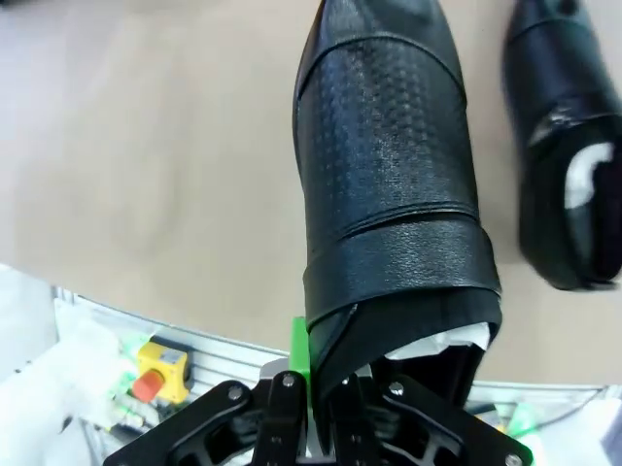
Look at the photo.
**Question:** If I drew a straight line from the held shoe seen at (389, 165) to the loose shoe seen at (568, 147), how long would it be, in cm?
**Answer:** 16.4 cm

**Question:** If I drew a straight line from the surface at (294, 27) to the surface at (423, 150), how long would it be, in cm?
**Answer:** 22.8 cm

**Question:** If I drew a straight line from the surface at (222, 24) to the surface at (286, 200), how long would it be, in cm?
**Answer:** 17.5 cm

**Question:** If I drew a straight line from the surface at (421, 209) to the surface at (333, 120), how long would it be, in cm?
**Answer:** 4.2 cm

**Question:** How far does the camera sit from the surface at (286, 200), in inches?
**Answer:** 11.7 in

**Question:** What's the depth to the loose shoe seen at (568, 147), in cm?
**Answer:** 17.7 cm

